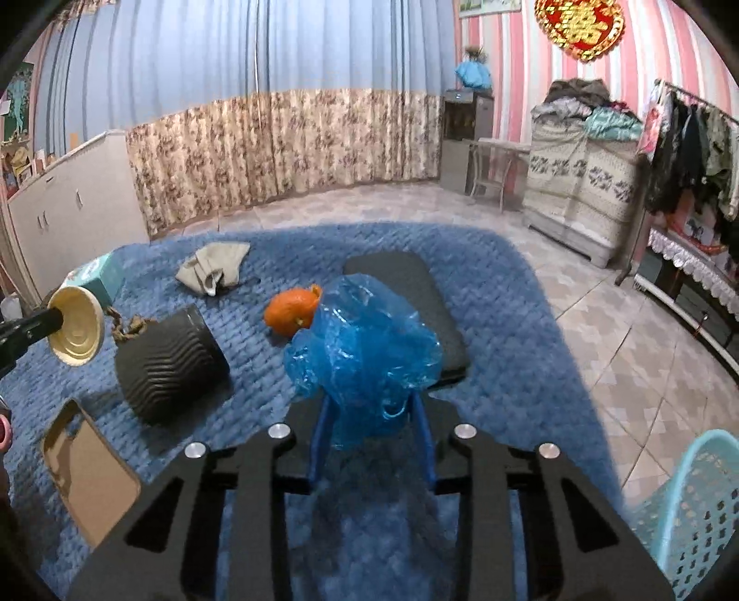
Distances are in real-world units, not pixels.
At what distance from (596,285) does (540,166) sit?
87.7 centimetres

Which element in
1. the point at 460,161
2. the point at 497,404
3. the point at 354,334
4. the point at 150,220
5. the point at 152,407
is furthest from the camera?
the point at 460,161

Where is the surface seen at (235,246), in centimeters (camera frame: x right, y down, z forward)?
(-15.9, -6.8, 30.4)

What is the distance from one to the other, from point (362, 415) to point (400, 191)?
2562 millimetres

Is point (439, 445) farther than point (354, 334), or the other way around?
point (354, 334)

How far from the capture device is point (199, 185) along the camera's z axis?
71.08 inches

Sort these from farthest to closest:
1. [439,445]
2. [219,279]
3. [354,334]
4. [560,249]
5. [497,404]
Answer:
[560,249], [219,279], [497,404], [354,334], [439,445]

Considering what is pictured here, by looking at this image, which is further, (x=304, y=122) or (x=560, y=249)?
(x=304, y=122)

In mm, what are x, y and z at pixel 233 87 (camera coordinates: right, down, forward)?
(-1034, -1618, 1473)

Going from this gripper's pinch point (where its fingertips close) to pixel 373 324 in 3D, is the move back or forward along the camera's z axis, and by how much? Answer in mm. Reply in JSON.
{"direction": "back", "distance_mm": 25}

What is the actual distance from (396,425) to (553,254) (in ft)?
5.90

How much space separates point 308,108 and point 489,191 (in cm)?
172.8

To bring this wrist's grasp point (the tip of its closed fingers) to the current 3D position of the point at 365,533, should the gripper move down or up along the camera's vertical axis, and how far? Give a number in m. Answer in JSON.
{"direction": "down", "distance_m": 0.075}

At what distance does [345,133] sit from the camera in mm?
2161

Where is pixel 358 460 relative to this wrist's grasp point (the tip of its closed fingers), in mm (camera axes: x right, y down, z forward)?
(-8, 49, 9)

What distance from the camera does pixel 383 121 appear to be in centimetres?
220.5

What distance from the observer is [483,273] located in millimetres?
275

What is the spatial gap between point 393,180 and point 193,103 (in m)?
1.98

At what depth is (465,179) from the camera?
2332 mm

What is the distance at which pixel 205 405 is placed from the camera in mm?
163

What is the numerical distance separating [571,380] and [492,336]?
2.94 inches

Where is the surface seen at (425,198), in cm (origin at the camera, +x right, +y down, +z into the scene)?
(45.7, -89.0, 225.6)

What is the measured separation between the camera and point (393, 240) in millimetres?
324

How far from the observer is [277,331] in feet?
0.69

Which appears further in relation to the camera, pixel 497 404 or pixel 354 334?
pixel 497 404

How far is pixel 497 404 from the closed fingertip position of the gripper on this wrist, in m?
0.09

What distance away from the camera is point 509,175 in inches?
82.05
